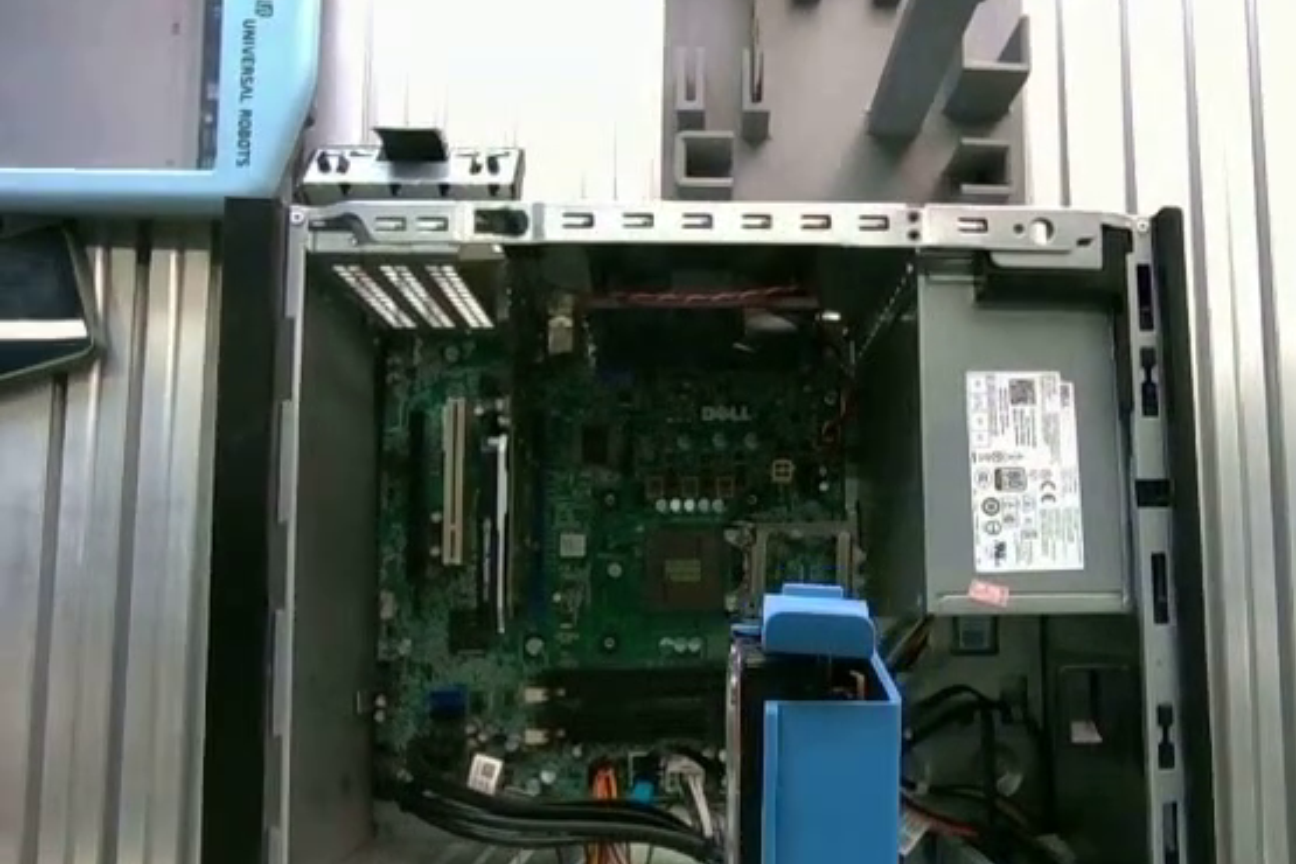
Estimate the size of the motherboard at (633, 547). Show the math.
True size ~ 24.6 cm
Opposite edges: (380, 542), (856, 553)
Size in pixels = sqrt((856 - 380)**2 + (553 - 542)**2) = 476 px
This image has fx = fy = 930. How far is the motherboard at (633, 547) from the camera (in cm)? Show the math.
Distance from the camera = focal length * true size / size in pixels = 930 * 24.6 / 476 = 48.1 cm
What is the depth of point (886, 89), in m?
0.484
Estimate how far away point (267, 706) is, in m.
0.321
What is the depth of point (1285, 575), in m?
0.518
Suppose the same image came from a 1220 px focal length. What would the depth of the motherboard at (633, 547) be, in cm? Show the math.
Distance from the camera = focal length * true size / size in pixels = 1220 * 24.6 / 476 = 63.1 cm
